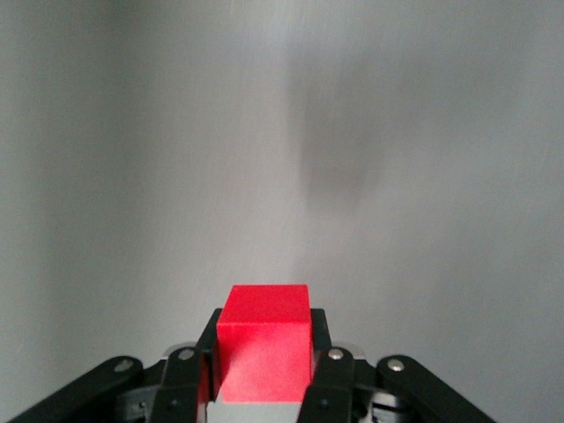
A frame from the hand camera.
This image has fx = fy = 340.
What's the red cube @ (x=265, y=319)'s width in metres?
0.035m
